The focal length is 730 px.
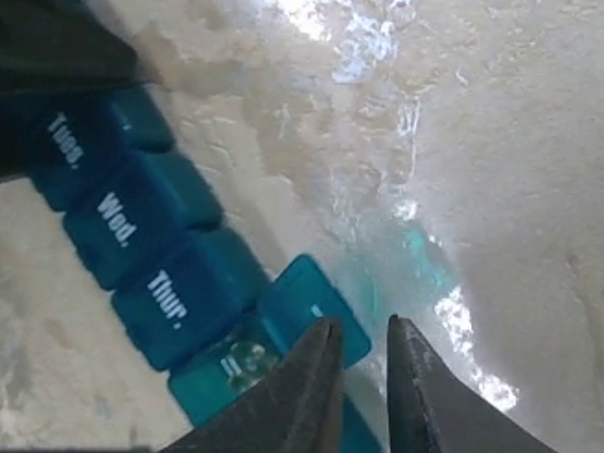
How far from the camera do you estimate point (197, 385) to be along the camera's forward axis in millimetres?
213

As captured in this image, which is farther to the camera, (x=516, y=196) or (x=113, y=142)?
(x=113, y=142)

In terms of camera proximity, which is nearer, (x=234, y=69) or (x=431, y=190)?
(x=431, y=190)

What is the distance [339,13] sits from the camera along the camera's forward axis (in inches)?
8.13

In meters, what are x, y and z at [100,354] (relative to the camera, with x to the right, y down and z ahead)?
(-0.069, 0.044, 0.255)

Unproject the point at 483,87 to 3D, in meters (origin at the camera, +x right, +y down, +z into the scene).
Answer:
(0.049, -0.037, 0.191)

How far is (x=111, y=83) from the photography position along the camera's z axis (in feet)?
0.700

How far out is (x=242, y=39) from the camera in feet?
0.723

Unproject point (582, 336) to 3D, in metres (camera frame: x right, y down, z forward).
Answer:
(0.074, 0.029, 0.185)

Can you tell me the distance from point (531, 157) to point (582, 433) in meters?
0.075

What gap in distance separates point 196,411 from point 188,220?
56 millimetres

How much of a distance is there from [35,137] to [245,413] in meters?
0.161

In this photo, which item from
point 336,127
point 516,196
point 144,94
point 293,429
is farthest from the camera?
point 144,94

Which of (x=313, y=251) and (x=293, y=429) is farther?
(x=313, y=251)

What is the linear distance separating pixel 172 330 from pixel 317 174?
0.203 feet

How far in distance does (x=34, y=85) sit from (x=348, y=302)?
0.338 feet

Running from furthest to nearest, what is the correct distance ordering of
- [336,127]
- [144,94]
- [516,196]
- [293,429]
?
[144,94] → [336,127] → [516,196] → [293,429]

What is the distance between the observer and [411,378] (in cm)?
10.5

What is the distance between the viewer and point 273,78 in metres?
0.217

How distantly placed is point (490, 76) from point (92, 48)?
111mm

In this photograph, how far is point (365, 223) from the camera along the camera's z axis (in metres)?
0.209

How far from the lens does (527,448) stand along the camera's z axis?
7.8 centimetres

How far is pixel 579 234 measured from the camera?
0.602 ft
